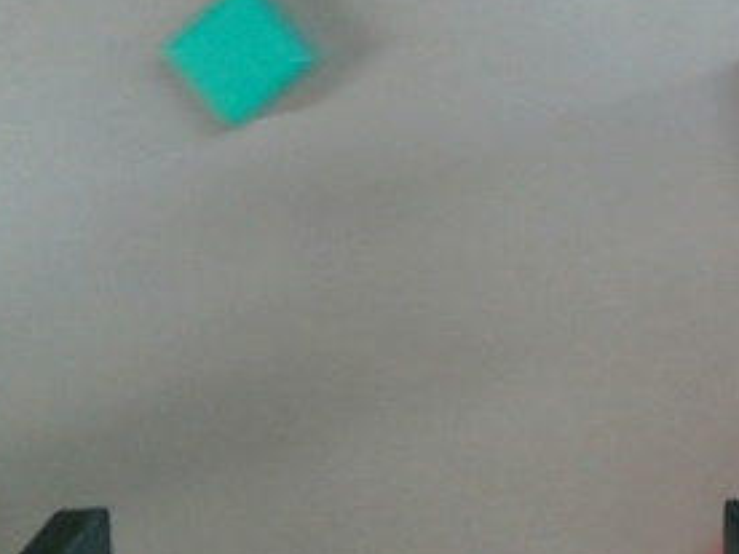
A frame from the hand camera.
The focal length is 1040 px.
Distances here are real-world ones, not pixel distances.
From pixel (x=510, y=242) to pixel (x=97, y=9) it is 0.242 m.
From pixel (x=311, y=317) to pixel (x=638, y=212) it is 0.179 m.
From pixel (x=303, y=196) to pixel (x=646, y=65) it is 0.188 m.
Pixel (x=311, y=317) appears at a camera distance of 0.557 m.
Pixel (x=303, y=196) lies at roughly 0.543 m from the camera.
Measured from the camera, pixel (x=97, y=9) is 0.533 m away.
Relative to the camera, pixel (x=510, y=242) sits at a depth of 0.535 m.
